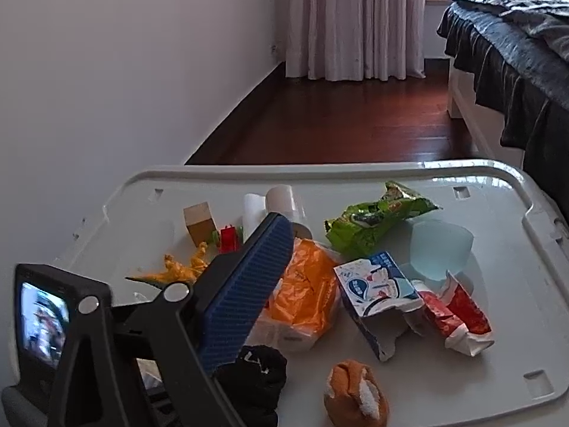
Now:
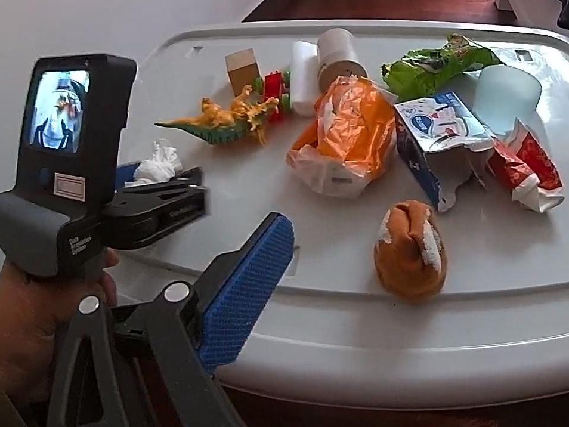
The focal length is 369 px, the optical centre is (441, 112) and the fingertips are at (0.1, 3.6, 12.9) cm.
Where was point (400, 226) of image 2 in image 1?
[340, 385]
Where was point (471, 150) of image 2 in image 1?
[402, 310]
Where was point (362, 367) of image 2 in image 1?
out of view
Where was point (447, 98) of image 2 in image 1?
[381, 258]
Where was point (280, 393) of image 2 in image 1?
out of view
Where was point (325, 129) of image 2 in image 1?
[274, 294]
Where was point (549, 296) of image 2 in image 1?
[483, 426]
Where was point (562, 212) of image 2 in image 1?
[495, 351]
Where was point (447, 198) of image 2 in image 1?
[386, 350]
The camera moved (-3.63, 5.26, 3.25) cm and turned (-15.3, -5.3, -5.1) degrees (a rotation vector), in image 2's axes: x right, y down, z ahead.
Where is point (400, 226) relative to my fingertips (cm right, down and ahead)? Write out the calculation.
Match in image 1: (340, 385)
Lens distortion: too large to triangulate
Estimated depth ≈ 19.8 cm
Right of the camera ≈ -2.3 cm
Down from the camera ≈ 6.4 cm
From the fingertips = (right, down, depth) - fingertips = (-2.3, 6.4, 19.8) - (0.1, 3.6, 12.9) = (-2.4, 2.8, 6.9) cm
Between the fingers? no
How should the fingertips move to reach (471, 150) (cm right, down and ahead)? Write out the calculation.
Match in image 1: (402, 310)
Lens distortion: too large to triangulate
Estimated depth ≈ 25.7 cm
Right of the camera = (x - centre x) * depth / focal length = (471 - 441) * 25.7 / 369 = 2.1 cm
Down from the camera = (y - centre y) * depth / focal length = (150 - 112) * 25.7 / 369 = 2.6 cm
From the fingertips = (right, down, depth) - fingertips = (2.1, 2.6, 25.7) - (0.1, 3.6, 12.9) = (2.0, -1.0, 12.8) cm
Between the fingers? no
